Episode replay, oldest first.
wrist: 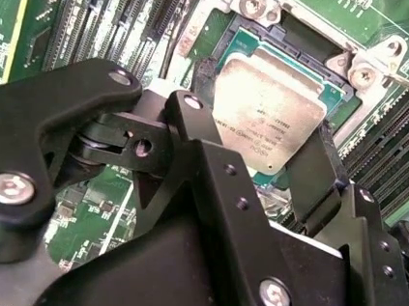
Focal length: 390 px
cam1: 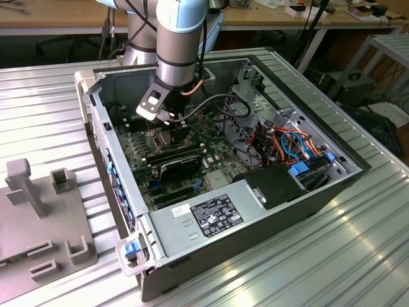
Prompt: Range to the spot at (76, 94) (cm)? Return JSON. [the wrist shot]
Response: {"estimate_cm": 9.5}

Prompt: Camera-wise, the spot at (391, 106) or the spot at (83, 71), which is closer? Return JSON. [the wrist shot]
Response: {"estimate": "spot at (83, 71)"}

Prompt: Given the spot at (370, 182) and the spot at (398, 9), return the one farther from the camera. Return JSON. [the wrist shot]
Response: {"estimate": "spot at (370, 182)"}

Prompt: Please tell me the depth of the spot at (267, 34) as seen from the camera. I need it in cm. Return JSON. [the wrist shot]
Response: {"estimate_cm": 13.1}

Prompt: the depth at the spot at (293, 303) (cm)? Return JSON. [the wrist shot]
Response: {"estimate_cm": 6.5}

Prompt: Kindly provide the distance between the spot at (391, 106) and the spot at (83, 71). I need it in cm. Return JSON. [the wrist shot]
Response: {"estimate_cm": 11.0}

